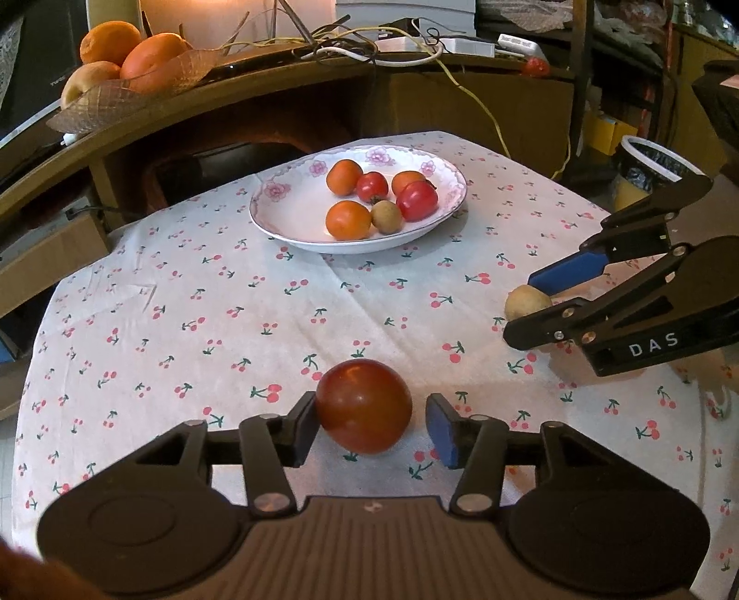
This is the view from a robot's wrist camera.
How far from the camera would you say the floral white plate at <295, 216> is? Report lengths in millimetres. 287
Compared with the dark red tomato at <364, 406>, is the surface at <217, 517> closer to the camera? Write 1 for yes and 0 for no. 1
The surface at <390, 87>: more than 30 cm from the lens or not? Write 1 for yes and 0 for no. 1
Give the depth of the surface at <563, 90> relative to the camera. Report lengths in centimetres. 50.0
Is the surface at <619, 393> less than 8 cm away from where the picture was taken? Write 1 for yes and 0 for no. 0
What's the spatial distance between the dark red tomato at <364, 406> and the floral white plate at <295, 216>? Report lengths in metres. 0.211
